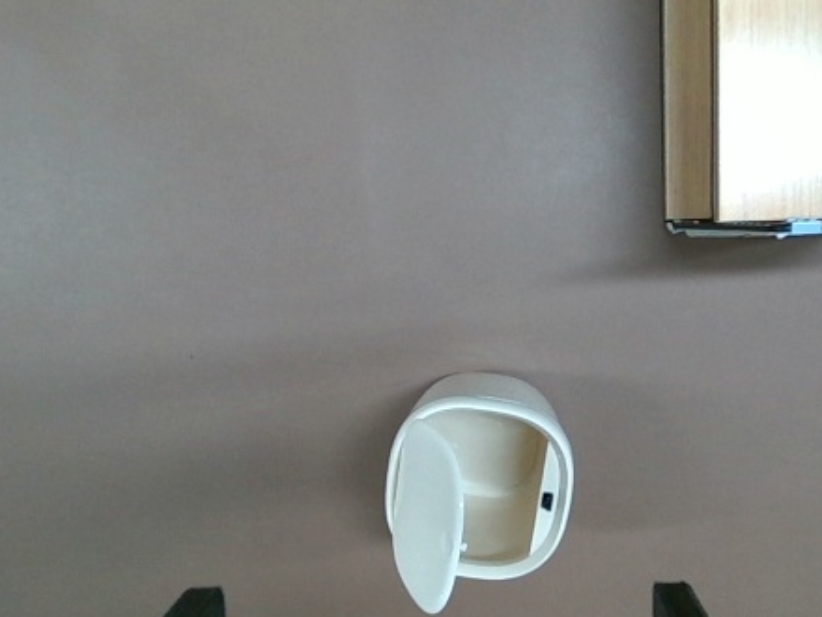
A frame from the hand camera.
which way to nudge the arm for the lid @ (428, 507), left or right left
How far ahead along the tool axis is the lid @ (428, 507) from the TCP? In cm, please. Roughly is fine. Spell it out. thirty-five centimetres
